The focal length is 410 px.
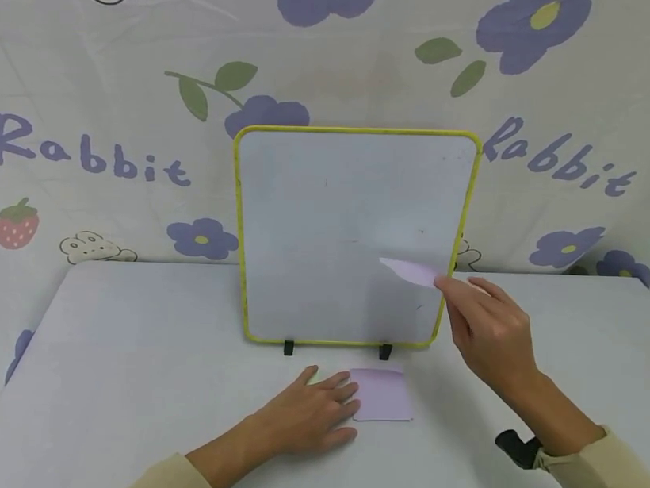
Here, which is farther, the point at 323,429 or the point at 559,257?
the point at 559,257

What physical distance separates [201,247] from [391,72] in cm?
44.2

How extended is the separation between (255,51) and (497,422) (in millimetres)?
576

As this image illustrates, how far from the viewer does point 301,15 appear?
15.19 inches

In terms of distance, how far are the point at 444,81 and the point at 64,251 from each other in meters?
0.657

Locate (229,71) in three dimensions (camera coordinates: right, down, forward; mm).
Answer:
(-103, -207, 435)

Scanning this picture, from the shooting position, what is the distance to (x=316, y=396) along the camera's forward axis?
508mm

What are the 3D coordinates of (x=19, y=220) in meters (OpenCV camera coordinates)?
(-0.451, -0.038, 0.588)

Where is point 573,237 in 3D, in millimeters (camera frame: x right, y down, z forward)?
(402, -12, 692)

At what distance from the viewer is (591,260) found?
0.837 meters

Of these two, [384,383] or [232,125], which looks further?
[384,383]

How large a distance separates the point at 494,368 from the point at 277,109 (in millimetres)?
383

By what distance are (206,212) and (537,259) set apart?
1.869 feet

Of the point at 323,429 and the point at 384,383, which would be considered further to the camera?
the point at 384,383

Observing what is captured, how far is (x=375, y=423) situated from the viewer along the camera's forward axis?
571mm

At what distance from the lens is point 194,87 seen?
1.484 ft

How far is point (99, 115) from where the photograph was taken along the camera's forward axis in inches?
18.99

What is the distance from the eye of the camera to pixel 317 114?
0.475 m

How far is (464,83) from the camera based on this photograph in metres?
0.458

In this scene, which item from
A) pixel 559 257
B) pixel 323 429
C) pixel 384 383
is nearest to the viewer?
pixel 323 429

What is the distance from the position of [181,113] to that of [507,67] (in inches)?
14.64

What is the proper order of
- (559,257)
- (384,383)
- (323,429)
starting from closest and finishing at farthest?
(323,429) < (384,383) < (559,257)

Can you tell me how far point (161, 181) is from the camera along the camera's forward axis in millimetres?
576
